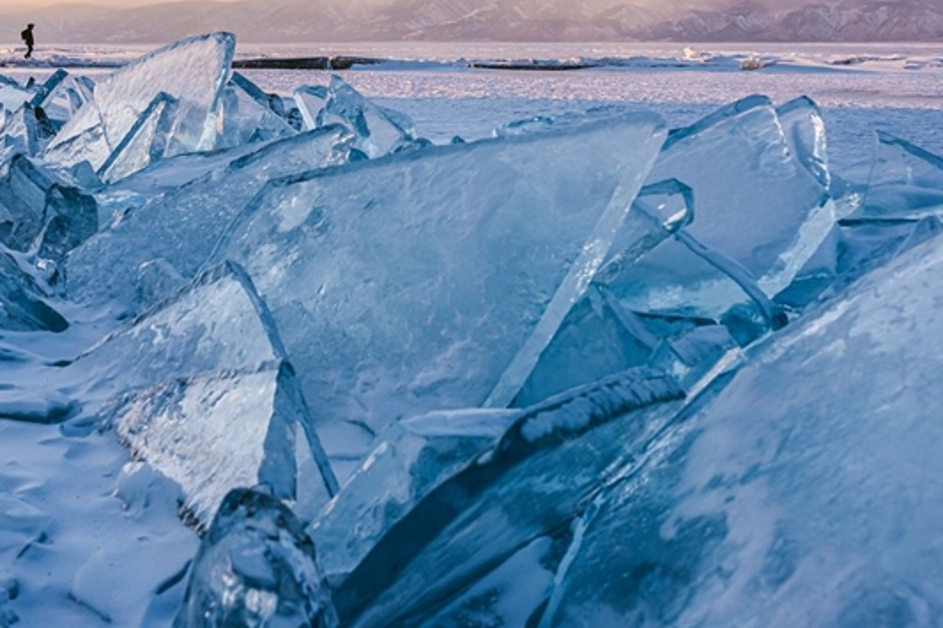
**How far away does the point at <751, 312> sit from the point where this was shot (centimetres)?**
262.1 cm

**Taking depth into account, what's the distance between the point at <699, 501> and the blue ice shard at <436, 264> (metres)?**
0.930 m

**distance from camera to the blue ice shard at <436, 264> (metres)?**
2.468 m

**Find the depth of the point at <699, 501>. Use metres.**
1.716 m

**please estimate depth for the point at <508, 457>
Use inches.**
64.9 in

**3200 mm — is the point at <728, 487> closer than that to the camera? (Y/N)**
Y

